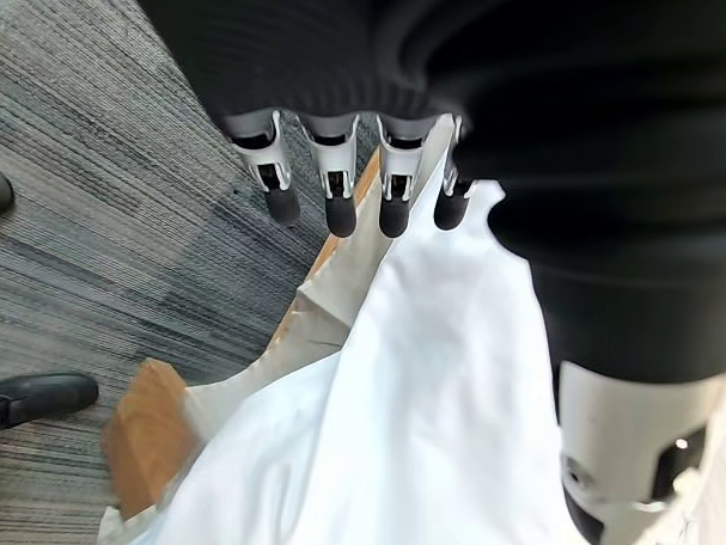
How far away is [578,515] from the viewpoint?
0.077m

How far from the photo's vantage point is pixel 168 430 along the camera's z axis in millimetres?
476

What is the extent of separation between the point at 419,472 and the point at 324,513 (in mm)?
52

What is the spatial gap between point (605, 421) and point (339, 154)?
11.5 cm

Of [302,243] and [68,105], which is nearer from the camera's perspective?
[68,105]

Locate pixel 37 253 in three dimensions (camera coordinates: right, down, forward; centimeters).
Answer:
(-42.3, -2.3, 49.3)

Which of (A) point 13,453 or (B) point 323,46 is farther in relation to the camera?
(A) point 13,453

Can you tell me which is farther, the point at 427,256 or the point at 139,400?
the point at 139,400

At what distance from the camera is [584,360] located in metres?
0.062

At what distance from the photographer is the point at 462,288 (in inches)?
9.29

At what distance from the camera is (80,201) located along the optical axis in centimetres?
50.3

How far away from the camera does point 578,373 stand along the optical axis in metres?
0.064

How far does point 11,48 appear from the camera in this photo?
17.11 inches

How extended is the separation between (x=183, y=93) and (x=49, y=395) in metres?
0.457

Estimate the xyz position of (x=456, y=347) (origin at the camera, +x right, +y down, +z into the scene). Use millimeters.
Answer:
(56, 45, 221)

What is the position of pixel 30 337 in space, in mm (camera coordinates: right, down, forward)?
(-454, 90, 510)

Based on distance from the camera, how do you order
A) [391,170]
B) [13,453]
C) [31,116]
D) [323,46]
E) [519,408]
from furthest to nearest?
1. [13,453]
2. [31,116]
3. [519,408]
4. [391,170]
5. [323,46]

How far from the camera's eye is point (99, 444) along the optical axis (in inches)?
23.14

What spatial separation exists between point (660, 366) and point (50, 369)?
694 millimetres

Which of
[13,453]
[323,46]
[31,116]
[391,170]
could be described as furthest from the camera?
[13,453]

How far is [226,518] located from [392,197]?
0.591ft

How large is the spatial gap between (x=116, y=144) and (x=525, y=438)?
57.7cm

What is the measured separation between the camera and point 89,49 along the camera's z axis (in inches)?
18.60
